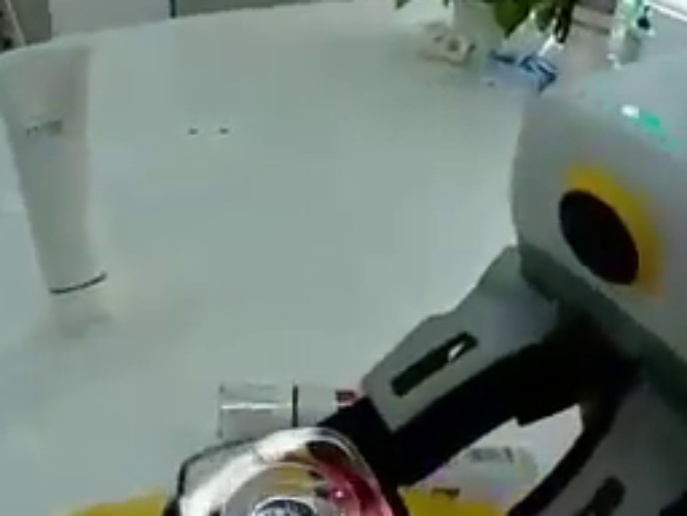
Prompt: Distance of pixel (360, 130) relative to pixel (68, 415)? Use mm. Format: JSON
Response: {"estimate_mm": 490}

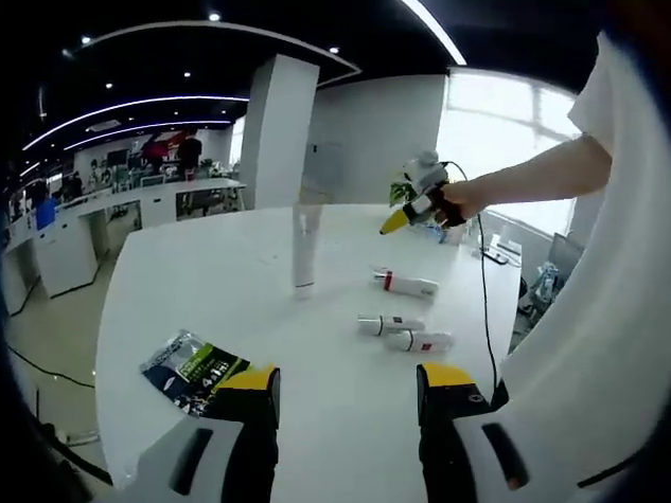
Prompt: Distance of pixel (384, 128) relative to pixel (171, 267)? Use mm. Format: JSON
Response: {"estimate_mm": 2981}

